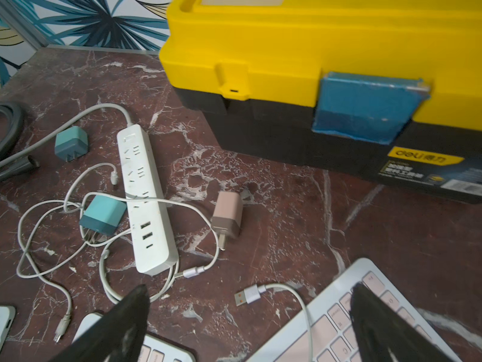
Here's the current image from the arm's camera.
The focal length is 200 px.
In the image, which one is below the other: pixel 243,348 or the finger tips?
Pixel 243,348
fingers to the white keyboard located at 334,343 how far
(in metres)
Approximately 0.168 metres
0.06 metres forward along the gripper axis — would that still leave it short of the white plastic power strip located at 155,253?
Yes
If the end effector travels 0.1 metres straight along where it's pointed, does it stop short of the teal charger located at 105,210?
Yes
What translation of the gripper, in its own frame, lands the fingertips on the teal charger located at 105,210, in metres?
Left: 0.198 metres, then down: 0.075 metres, then forward: 0.168 metres
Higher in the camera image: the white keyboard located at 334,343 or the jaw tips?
The jaw tips
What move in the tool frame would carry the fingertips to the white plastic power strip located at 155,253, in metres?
Left: 0.110 metres, then down: 0.093 metres, then forward: 0.114 metres
